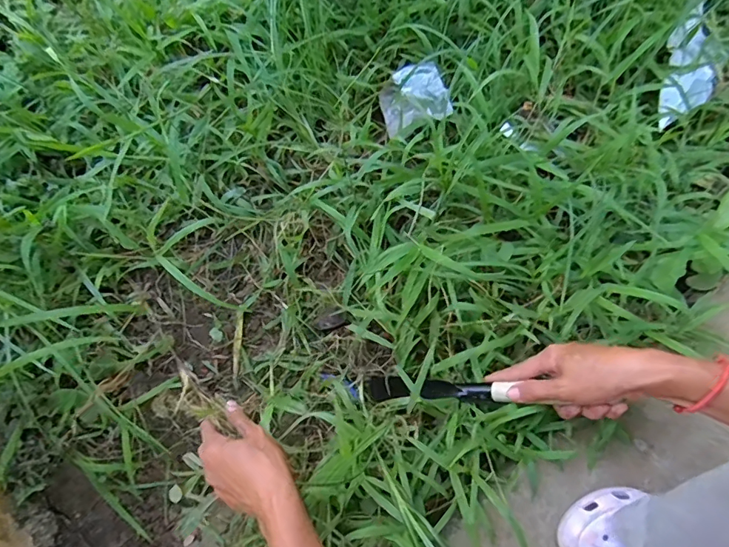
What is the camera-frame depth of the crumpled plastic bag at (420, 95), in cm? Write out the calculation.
Edges: (381, 112), (444, 83)
Actual span parallel to the image plane: about 9.1 cm
Span in pixels = sqrt((444 - 381)^2 + (112 - 83)^2) = 69 px
Focal length: about 470 px
Distance = focal length * actual span / span in pixels = 470 * 9.1 / 69 = 62.0 cm
